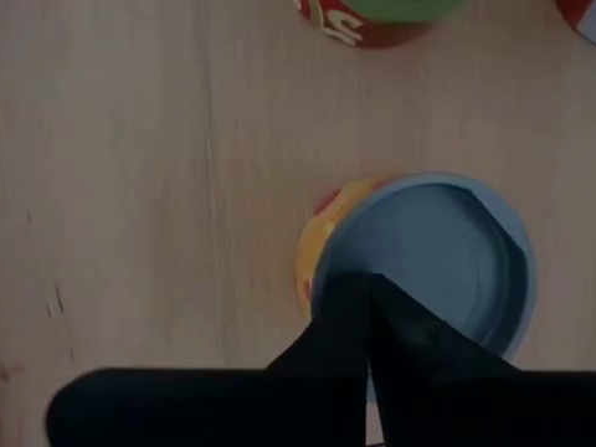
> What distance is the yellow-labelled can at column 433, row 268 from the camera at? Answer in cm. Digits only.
12.1
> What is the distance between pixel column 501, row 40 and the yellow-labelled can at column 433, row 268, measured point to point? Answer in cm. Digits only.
11.6
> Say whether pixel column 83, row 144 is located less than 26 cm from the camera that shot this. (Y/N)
Y
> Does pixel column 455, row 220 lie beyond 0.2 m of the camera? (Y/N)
N
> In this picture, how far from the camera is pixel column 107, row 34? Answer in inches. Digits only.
5.9
